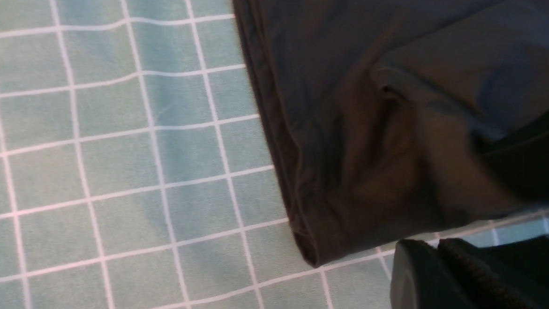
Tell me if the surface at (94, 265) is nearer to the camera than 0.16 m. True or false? False
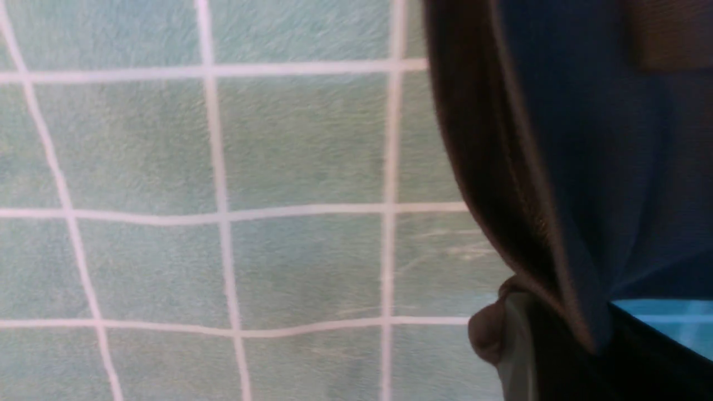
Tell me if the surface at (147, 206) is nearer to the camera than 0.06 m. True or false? False
